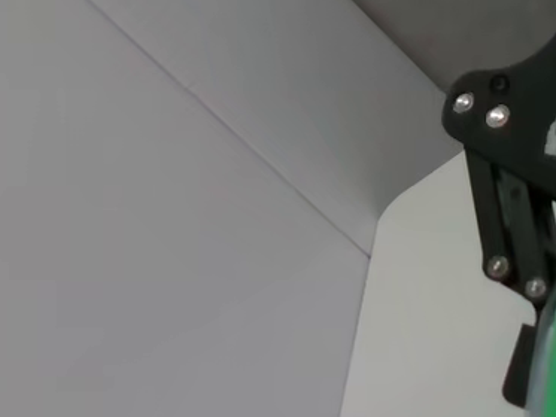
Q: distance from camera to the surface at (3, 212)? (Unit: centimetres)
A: Maybe 48.1 centimetres.
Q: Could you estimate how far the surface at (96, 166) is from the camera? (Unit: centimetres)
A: That's 54.0 centimetres.
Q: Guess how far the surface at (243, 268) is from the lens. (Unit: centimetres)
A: Depth: 59.8 centimetres.
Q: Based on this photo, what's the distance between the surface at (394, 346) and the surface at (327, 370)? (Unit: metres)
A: About 0.059 metres.
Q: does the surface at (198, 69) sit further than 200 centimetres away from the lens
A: no
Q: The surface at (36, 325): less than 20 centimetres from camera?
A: no
